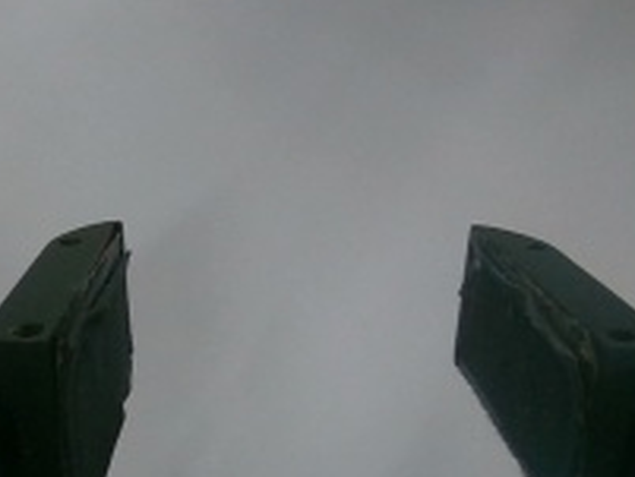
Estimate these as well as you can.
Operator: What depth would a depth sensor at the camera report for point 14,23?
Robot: I'd say 207 millimetres.
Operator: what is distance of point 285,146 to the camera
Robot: I'd estimate 216 millimetres.
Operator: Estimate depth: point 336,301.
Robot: Roughly 199 millimetres.
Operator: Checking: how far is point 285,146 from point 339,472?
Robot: 99 millimetres
